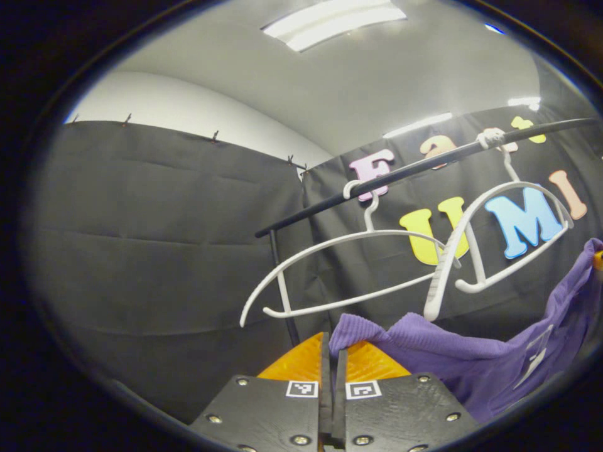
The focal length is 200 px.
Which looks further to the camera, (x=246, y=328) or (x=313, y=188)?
(x=313, y=188)

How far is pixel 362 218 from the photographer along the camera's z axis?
1017 millimetres

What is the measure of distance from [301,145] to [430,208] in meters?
1.844

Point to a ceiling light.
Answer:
(334, 22)

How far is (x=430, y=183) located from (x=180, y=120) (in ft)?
5.170

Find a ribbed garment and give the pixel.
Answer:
(491, 358)

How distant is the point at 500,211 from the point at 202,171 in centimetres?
137.1

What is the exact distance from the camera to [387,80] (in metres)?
1.479

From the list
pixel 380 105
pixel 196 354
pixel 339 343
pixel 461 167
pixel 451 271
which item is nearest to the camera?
pixel 339 343

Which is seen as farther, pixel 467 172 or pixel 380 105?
pixel 380 105

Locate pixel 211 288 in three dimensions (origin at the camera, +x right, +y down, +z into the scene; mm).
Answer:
(-355, 270, 696)

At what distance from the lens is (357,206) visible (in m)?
1.063

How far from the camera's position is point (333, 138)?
8.513ft

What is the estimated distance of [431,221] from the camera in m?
0.787

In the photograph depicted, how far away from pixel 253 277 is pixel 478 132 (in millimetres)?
1464

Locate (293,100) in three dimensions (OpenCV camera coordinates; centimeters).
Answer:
(-14.5, -153.0, 178.3)

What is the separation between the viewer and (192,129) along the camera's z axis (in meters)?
1.049

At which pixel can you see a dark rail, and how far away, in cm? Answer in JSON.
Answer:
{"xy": [416, 168], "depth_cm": 23.8}

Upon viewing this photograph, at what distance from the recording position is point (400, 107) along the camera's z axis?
1936mm

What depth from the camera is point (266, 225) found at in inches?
39.98
